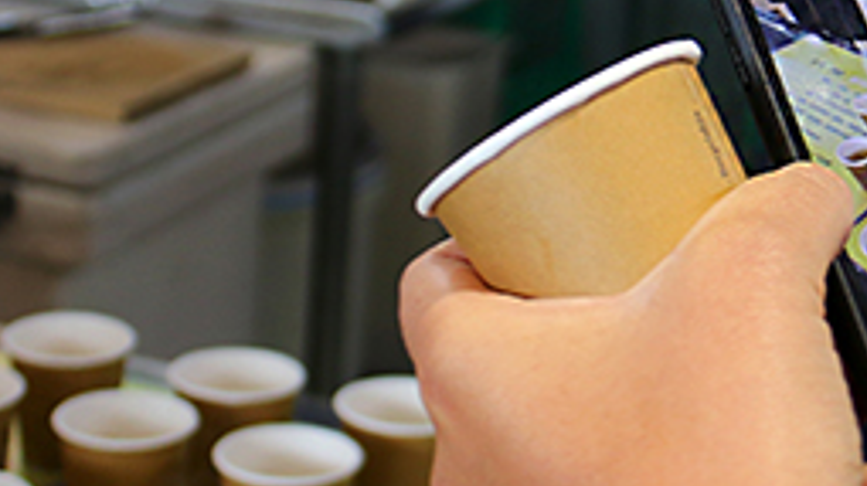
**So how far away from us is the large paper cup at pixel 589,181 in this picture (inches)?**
19.9 in.

